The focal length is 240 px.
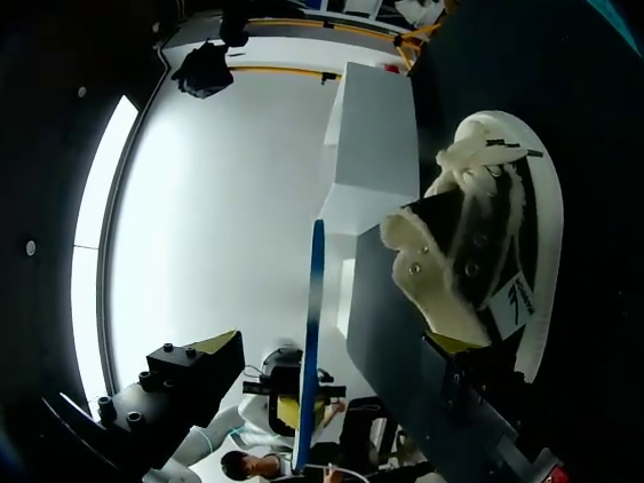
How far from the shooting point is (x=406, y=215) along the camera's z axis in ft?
0.439

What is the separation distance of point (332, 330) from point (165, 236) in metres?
1.351

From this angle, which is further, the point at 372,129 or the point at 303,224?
the point at 303,224

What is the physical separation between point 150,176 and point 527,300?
82.31 inches

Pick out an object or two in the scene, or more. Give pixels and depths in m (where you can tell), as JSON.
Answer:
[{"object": "white box", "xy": [366, 151], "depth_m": 0.360}, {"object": "shoe", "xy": [483, 237], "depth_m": 0.118}, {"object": "insole", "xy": [311, 324]}]

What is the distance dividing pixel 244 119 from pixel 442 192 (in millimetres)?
1810

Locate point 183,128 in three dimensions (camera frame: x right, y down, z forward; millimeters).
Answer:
(-1108, -904, 1543)

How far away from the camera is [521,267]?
113 millimetres

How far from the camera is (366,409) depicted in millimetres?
1205

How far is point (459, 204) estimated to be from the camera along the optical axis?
5.33 inches

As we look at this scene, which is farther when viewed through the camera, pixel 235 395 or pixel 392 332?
pixel 235 395

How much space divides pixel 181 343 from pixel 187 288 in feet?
1.342

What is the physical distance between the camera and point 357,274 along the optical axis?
69.7 centimetres

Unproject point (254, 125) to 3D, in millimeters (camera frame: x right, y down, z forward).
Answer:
(-502, -855, 1586)

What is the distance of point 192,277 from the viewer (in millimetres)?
1451

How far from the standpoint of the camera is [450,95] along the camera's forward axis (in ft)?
0.881

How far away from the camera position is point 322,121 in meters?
1.623

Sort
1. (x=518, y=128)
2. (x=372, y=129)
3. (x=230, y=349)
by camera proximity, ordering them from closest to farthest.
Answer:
(x=230, y=349), (x=518, y=128), (x=372, y=129)
